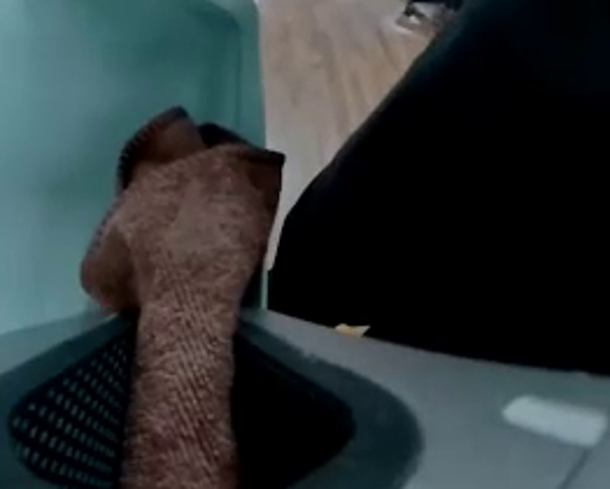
Q1. What distance is the spot at pixel (166,296) from the camera at (mm)?
A1. The spot at pixel (166,296) sits 91 mm from the camera.

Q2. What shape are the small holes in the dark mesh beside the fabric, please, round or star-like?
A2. Round

Q3. What is the depth value of the spot at pixel (150,275) (mm)?
A3. The range from the camera to the spot at pixel (150,275) is 93 mm.

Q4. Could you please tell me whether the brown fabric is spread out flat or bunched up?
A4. Bunched up at one end

Q5. Distance of the brown cloth at (199,217) from the lens (mm)?
A5. The estimated depth of the brown cloth at (199,217) from the camera is 98 mm.

Q6. Is the spot at pixel (126,341) nearer the camera than the spot at pixel (366,3) is?
A6. yep

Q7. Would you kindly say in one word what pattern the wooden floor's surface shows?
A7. Grain

